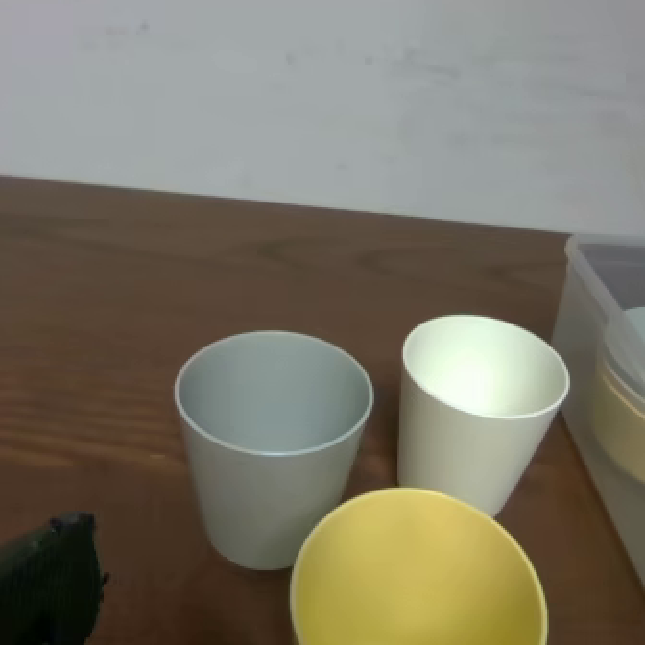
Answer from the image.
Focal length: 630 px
- I need to know which of the white cup @ x=484, y=373 and the yellow cup @ x=415, y=588 is closer to the gripper fingertips.
- The yellow cup
